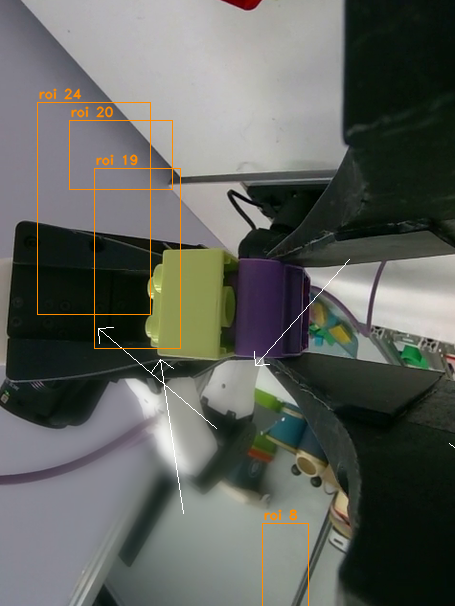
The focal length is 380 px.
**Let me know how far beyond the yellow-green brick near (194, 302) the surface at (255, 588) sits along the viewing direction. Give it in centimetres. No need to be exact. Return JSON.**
{"value_cm": 223}

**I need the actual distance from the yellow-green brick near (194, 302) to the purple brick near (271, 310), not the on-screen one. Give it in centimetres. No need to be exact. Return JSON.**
{"value_cm": 3}

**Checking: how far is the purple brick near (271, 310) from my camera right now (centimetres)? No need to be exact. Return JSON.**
{"value_cm": 12}

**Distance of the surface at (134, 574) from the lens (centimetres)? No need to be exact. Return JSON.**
{"value_cm": 271}

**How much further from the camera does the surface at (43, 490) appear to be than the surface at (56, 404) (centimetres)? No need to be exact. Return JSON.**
{"value_cm": 39}

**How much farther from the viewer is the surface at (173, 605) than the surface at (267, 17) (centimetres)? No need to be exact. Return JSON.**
{"value_cm": 220}

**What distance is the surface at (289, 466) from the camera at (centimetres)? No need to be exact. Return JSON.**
{"value_cm": 245}

